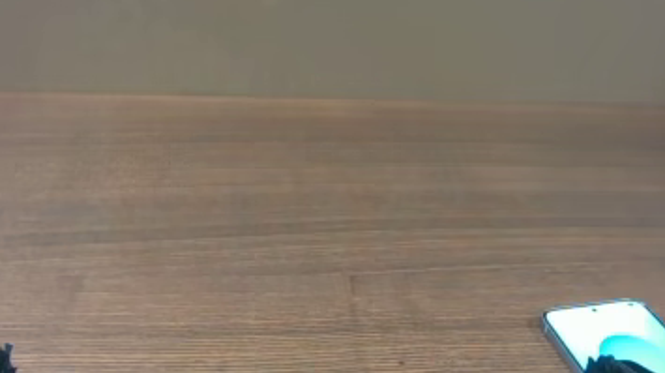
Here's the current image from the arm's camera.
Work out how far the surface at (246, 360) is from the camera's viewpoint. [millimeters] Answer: About 325mm from the camera.
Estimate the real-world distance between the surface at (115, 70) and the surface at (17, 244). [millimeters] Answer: Close to 253mm.
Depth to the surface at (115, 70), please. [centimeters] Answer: Roughly 59.1cm from the viewpoint.
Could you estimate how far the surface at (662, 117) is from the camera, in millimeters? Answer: It's 664mm away.
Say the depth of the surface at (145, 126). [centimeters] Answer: Roughly 54.8cm.
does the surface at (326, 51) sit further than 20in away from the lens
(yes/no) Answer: Yes.
